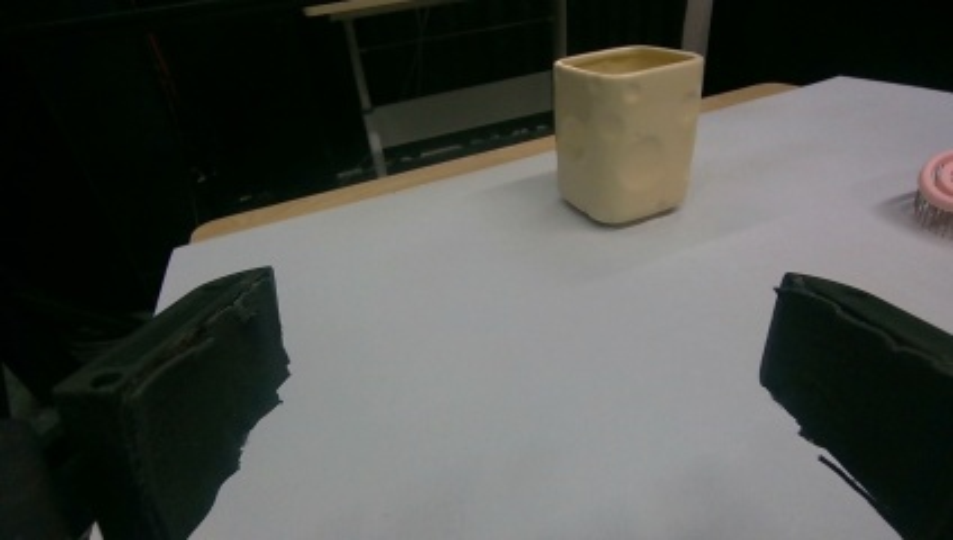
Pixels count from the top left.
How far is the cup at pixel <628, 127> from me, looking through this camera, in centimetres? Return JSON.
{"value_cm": 32.1}
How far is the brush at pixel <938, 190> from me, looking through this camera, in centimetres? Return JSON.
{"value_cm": 31.3}
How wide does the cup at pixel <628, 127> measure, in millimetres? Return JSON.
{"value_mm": 98}
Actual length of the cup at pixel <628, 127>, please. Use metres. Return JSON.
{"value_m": 0.139}
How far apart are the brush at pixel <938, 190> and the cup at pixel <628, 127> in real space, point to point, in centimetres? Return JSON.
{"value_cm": 20.3}
